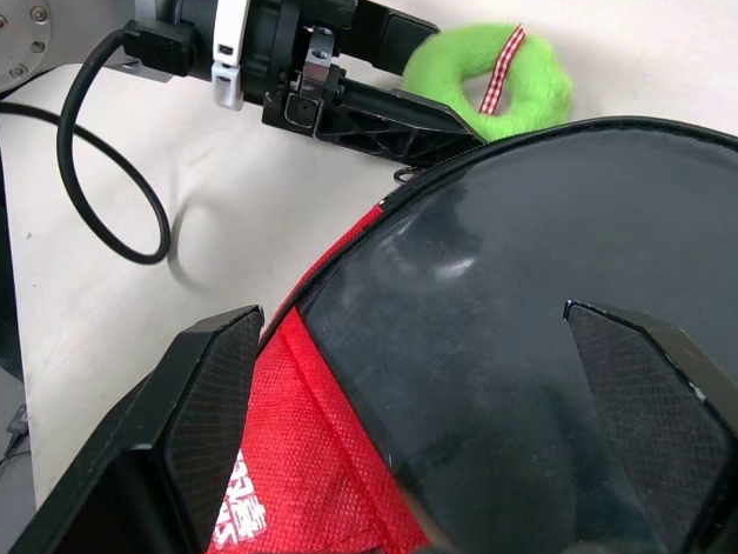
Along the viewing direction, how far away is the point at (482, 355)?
~15.5 centimeters

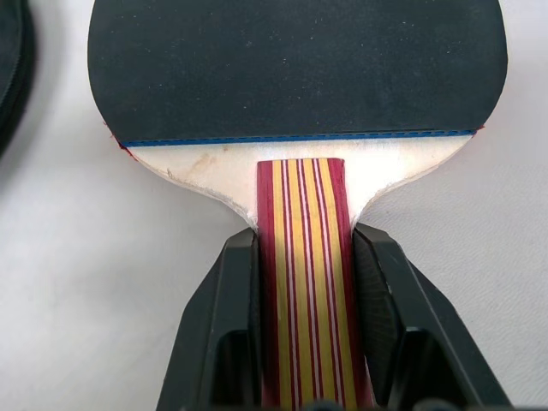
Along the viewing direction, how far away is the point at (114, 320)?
~10.4 centimeters

